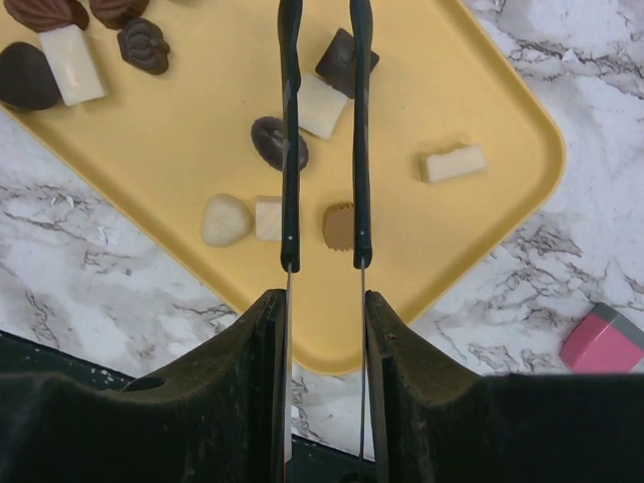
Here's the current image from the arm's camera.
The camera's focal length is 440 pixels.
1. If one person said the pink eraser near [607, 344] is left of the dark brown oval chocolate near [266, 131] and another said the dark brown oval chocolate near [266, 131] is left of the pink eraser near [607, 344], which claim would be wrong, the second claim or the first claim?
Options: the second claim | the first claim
the first claim
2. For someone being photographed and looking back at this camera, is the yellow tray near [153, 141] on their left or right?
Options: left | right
right
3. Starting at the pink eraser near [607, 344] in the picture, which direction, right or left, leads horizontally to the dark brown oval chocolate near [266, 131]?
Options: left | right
left
